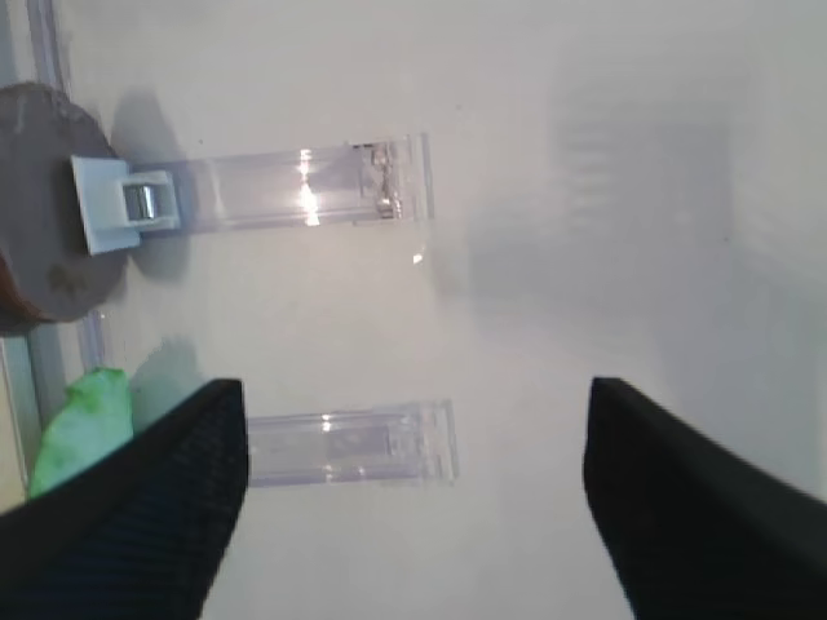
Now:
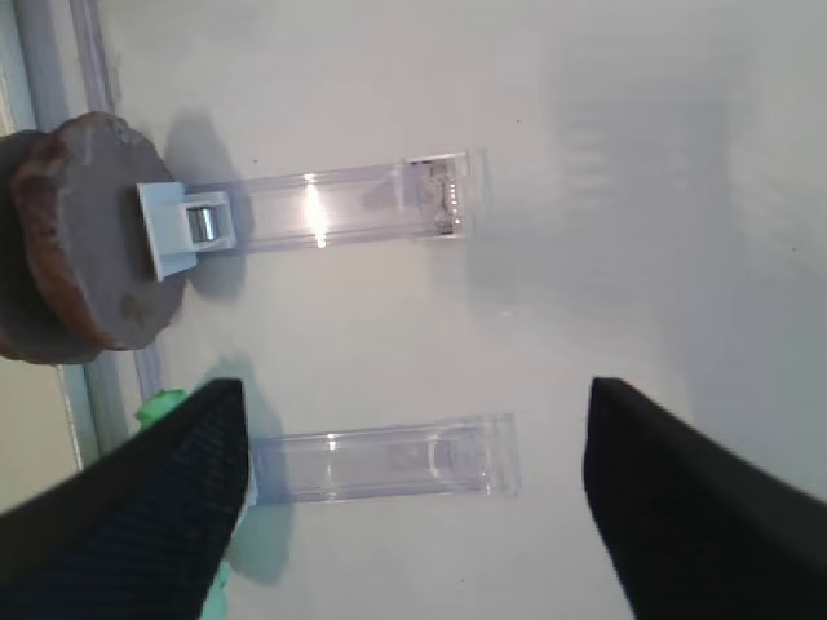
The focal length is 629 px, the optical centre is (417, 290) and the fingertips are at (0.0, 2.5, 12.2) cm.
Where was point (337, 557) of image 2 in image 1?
[274, 544]
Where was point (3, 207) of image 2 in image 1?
out of view
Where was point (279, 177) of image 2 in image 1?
[223, 158]
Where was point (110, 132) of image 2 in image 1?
[47, 104]
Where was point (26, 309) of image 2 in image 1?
out of view
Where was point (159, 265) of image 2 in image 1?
[92, 240]
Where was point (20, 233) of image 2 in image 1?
out of view
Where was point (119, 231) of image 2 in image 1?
[51, 203]
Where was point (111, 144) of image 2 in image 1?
[48, 115]
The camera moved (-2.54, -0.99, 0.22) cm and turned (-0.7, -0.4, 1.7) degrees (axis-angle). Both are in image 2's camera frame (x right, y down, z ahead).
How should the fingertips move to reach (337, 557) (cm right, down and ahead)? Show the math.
Match in image 1: (274, 544)
Lens distortion: small
With the camera's turn undone = (274, 544) rotated by (0.7, 0.4, -1.7) degrees = (287, 539)
Disparity in x = 287 − 337 = -50 px
Pixels from centre = 287 − 417 = -130 px
Depth = (focal length × move right − pixels from centre × move ahead) / disparity = (629 × (-2.54) − (-130) × 0.22) / (-50) = (-1597.66 − (-28.6)) / (-50) = -1569.06 / (-50) = 31.4 cm
Right of the camera ≈ -3.9 cm
Down from the camera ≈ 13.2 cm
From the fingertips = (right, down, depth) − fingertips = (-3.9, 13.2, 31.4) − (0.0, 2.5, 12.2) = (-3.9, 10.7, 19.2) cm
Between the fingers? no
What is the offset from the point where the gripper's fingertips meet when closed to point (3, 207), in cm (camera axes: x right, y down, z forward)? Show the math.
Match in image 1: out of view, so can't triangulate
Estimated depth ≈ 22.0 cm
Right of the camera ≈ -14.3 cm
Down from the camera ≈ -2.9 cm
From the fingertips = (right, down, depth) − fingertips = (-14.3, -2.9, 22.0) − (0.0, 2.5, 12.2) = (-14.3, -5.4, 9.8) cm
Between the fingers? no
